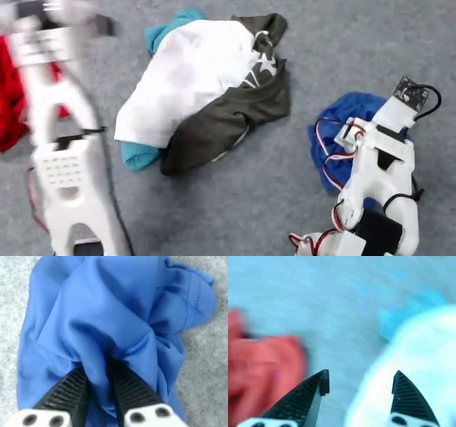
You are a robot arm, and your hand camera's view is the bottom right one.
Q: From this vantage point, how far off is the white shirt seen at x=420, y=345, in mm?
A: roughly 238 mm
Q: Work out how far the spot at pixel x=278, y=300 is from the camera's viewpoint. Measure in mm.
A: roughly 253 mm
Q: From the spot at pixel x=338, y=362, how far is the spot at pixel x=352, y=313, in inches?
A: roughly 3.1 in
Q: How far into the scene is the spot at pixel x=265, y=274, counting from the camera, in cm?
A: roughly 25.9 cm
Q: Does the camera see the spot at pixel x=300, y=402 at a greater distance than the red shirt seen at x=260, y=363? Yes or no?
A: no
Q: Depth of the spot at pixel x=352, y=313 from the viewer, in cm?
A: roughly 24.7 cm
